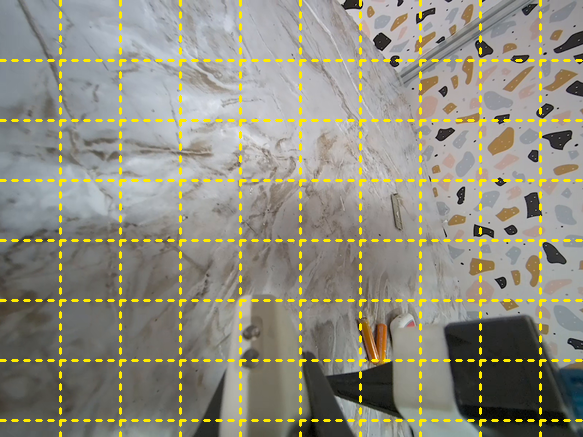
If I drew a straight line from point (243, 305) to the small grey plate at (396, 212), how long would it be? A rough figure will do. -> 414 millimeters
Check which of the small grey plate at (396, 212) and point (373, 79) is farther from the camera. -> Point (373, 79)
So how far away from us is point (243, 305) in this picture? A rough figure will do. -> 76 millimeters
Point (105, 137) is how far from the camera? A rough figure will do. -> 131 millimeters
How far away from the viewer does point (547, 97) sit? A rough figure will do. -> 621 millimeters
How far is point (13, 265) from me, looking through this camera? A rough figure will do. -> 92 millimeters
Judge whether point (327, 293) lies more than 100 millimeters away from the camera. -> Yes
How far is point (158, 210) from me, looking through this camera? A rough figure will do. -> 142 millimeters
